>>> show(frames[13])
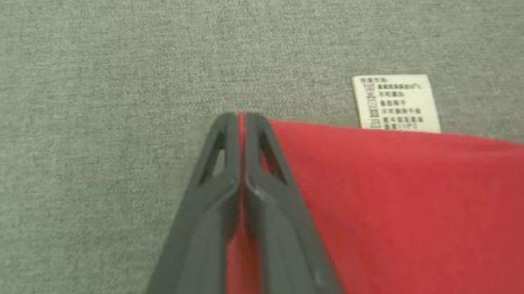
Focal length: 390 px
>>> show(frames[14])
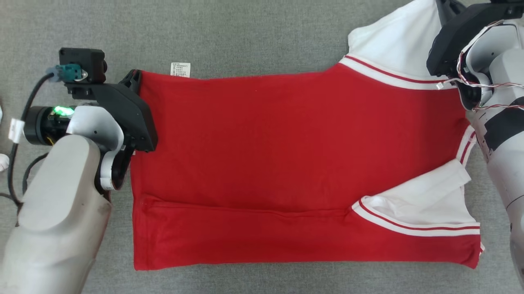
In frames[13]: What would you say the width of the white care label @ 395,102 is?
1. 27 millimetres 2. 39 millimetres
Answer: 1.
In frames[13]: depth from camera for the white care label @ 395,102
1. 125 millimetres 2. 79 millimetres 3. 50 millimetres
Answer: 1.
